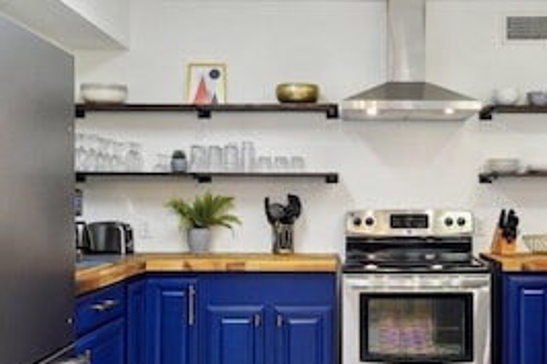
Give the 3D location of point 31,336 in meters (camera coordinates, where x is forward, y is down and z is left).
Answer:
(1.86, 0.46, 0.69)

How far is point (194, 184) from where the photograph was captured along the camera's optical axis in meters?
3.84

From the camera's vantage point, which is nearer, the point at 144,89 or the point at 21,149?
the point at 21,149

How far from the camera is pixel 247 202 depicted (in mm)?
3801

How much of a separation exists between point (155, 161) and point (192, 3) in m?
1.02

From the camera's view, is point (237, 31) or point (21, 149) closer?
point (21, 149)

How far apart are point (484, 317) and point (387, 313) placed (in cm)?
50

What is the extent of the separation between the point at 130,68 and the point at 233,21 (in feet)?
2.33

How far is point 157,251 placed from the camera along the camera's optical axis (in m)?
3.80

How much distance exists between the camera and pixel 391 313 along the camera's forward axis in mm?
3045

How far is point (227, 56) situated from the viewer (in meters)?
3.87

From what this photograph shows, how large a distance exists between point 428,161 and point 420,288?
995 millimetres

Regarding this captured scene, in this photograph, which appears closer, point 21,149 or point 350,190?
point 21,149

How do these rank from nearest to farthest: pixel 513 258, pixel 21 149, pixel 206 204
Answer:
pixel 21 149
pixel 513 258
pixel 206 204

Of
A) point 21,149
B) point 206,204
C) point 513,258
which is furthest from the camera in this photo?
point 206,204

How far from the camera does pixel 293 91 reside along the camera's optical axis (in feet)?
11.7

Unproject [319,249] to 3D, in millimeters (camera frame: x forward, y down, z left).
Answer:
(3736, 432, -307)

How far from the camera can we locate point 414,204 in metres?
3.66

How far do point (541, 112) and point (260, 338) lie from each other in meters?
2.16

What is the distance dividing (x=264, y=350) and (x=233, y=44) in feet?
6.25

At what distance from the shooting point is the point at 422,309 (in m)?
3.02

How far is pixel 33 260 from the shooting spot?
1871mm

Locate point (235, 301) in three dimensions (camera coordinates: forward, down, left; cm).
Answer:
(314, 63, 18)
